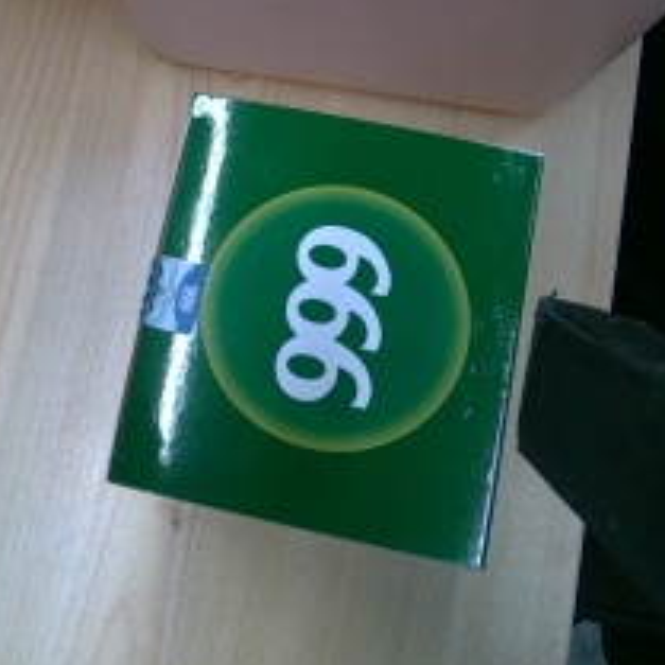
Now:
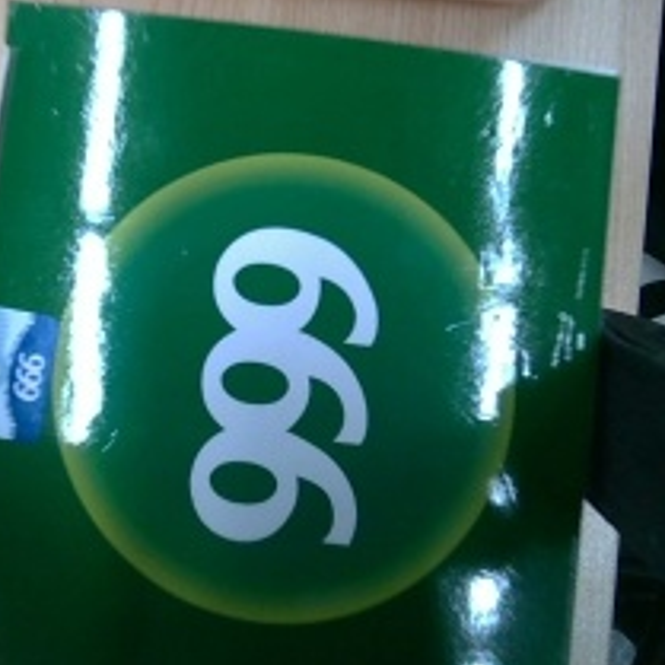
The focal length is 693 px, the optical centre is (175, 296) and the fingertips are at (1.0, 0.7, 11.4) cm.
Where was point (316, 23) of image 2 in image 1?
[373, 118]
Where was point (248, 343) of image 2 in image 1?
[314, 288]
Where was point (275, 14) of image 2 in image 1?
[345, 109]
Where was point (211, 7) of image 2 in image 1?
[300, 102]
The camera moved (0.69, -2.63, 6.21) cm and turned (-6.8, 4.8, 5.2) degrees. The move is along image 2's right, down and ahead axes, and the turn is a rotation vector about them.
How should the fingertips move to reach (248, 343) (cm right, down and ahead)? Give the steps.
In image 1: (314, 288)
Lens distortion: small
With the camera's turn undone = (314, 288) rotated by (6.8, -4.8, -5.2) degrees = (250, 196)
Disparity in y = 196 − 343 = -147 px
Pixels from centre = 196 − 296 = -100 px
Depth = (focal length × move down − pixels from centre × move ahead) / disparity = (693 × (-2.63) − (-100) × 6.21) / (-147) = (-1822.59 − (-621)) / (-147) = -1201.59 / (-147) = 8.2 cm
Right of the camera = (x − centre x) × depth / focal length = (248 − 175) × 8.2 / 693 = 0.9 cm
Down from the camera = (y − centre y) × depth / focal length = (343 − 296) × 8.2 / 693 = 0.6 cm
From the fingertips = (right, down, depth) − fingertips = (0.9, 0.6, 8.2) − (1.0, 0.7, 11.4) = (-0.1, -0.1, -3.2) cm
Between the fingers? maybe
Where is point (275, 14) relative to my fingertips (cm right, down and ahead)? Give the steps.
In image 1: (345, 109)
Lens distortion: small
With the camera's turn undone = (345, 109) rotated by (6.8, -4.8, -5.2) degrees = (269, 9)
Disparity in x = 269 − 275 = -6 px, too small to triangulate
Depth by eye ≈ 16.5 cm
Right of the camera = (x − centre x) × depth / focal length = (275 − 175) × 16.5 / 693 = 2.4 cm
Down from the camera = (y − centre y) × depth / focal length = (14 − 296) × 16.5 / 693 = -6.7 cm
From the fingertips = (right, down, depth) − fingertips = (2.4, -6.7, 16.5) − (1.0, 0.7, 11.4) = (1.4, -7.4, 5.1) cm
Between the fingers? no
